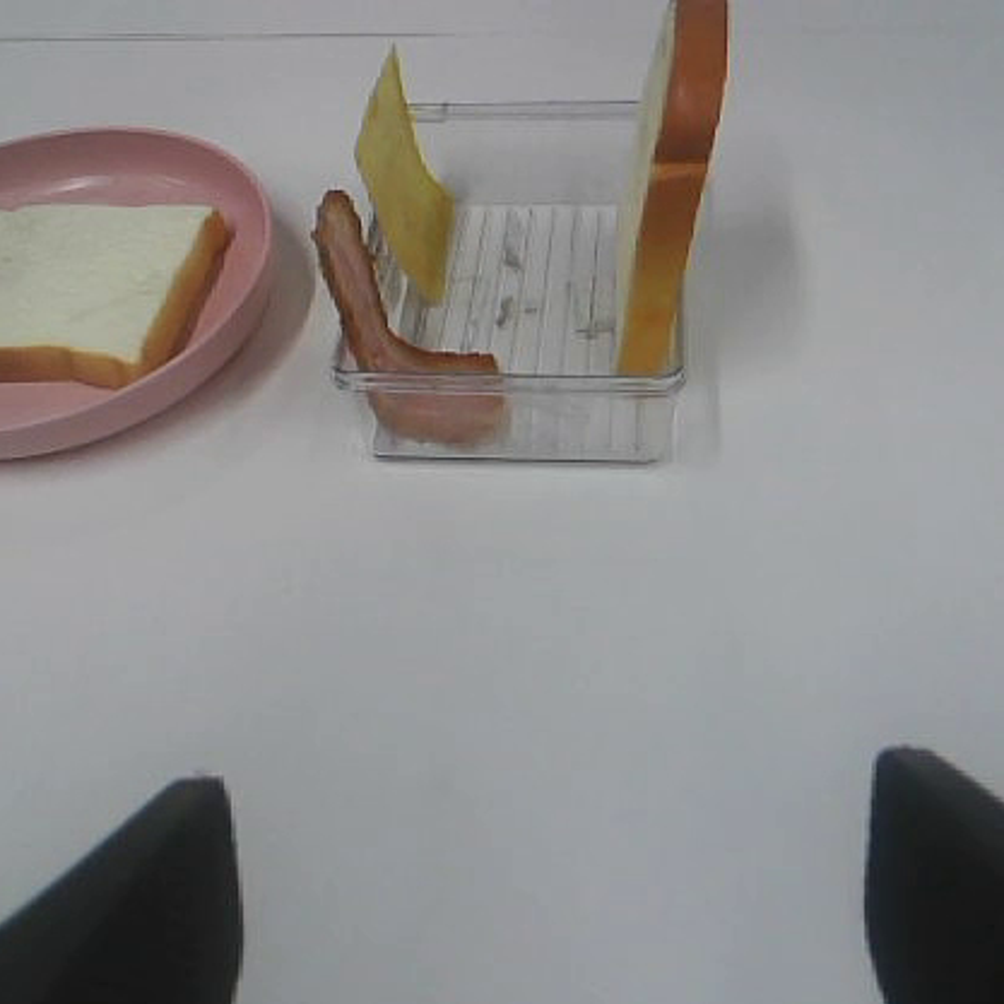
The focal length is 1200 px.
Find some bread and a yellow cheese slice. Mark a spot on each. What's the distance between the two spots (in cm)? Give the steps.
Bread: at (37, 290), depth ≈ 52.1 cm
Yellow cheese slice: at (412, 203), depth ≈ 53.1 cm
Offset across the image ≈ 16.5 cm
Depth offset = 53.1 - 52.1 = 1.0 cm
Straight-line distance = sqrt(offset across the image^2 + depth offset^2) = sqrt(16.5^2 + 1.0^2) = 16.5 cm
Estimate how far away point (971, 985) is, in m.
0.097
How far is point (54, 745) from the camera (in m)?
0.406
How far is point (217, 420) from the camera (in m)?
0.503
